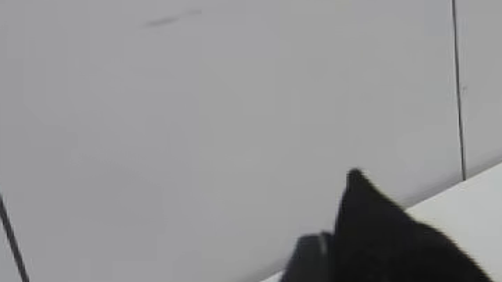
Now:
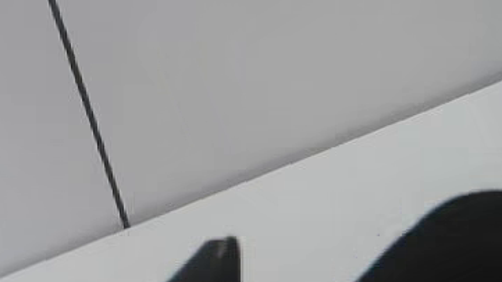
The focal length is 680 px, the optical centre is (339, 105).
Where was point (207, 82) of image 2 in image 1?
[143, 218]
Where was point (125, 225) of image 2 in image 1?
out of view
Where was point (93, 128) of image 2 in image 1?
[22, 275]
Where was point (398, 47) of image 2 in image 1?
[335, 168]
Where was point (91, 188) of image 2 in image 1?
out of view
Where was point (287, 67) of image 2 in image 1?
[224, 196]
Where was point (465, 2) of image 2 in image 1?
[397, 119]
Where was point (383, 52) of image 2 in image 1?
[320, 173]
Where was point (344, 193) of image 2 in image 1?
out of view
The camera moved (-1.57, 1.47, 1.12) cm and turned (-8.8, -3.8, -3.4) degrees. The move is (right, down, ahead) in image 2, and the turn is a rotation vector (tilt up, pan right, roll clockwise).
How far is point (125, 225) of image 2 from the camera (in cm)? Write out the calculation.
Same point in image 1: out of view, so can't triangulate
Estimated depth: about 55.2 cm
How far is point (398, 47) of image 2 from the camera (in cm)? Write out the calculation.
Same point in image 1: (335, 168)
Lens distortion: small
With the camera's turn undone = (335, 168) rotated by (8.8, 3.8, 3.4) degrees = (380, 64)
Parallax in x = 380 - 398 = -18 px
Pixels from centre = 380 - 339 = 41 px
Depth = (focal length * move right - pixels from centre * move ahead) / parallax = (680 * (-1.57) - 41 * 1.12) / (-18) = (-1067.6 - 45.92) / (-18) = -1113.52 / (-18) = 61.9 cm
